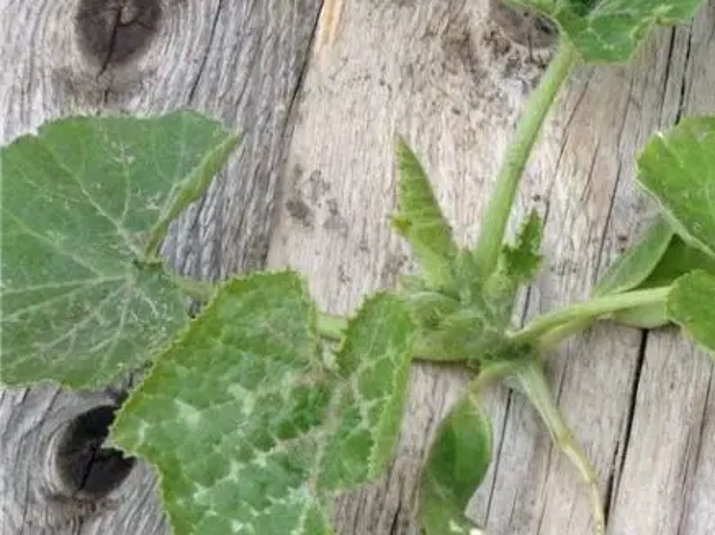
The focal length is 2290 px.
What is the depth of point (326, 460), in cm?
55.9
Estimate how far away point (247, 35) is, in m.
0.639
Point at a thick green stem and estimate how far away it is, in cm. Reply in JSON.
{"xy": [521, 156], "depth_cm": 59.9}
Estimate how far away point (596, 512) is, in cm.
59.5
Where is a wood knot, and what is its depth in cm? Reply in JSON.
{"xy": [89, 457], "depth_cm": 59.5}
